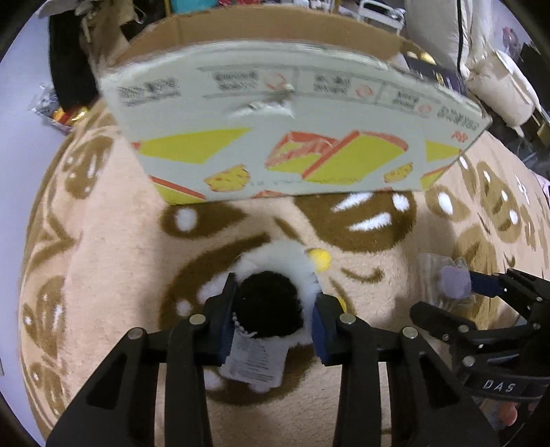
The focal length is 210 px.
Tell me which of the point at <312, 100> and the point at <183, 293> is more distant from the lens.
point at <183, 293>
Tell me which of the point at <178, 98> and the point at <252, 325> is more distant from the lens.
point at <252, 325>
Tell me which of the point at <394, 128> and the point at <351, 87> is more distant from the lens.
point at <394, 128>
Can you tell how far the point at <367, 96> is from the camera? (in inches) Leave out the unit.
2.9
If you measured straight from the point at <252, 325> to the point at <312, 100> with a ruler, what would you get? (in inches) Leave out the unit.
4.0
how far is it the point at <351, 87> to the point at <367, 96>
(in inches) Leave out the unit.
0.4
